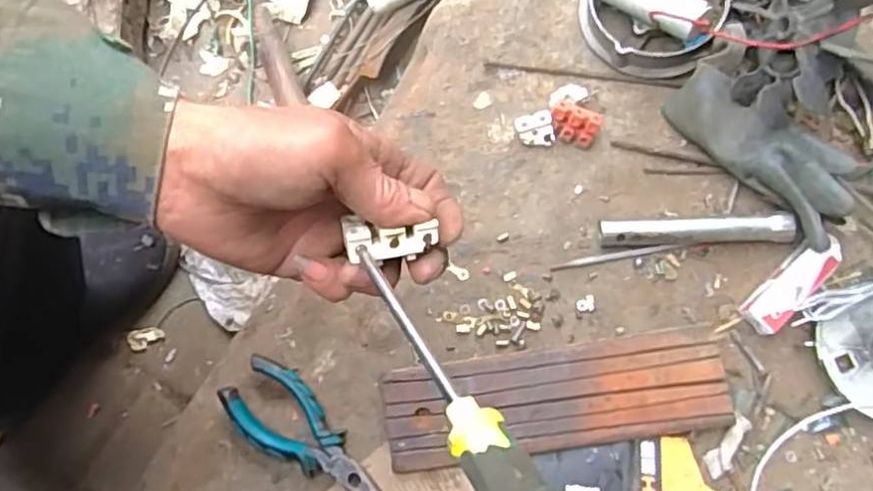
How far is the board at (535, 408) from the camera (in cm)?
50.8
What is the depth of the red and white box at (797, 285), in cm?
53.0
